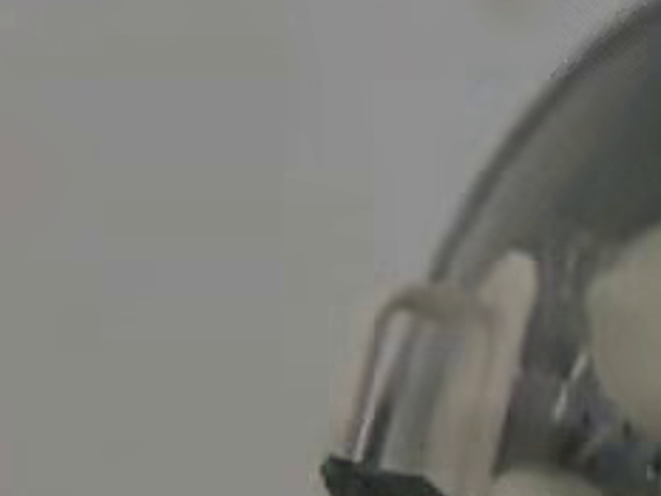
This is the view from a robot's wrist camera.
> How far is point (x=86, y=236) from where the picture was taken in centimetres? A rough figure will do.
61 cm
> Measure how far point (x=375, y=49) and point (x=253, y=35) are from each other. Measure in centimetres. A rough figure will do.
9 cm
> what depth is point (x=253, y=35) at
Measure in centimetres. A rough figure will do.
66 cm
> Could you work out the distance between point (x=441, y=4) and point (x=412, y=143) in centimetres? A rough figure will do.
11 cm
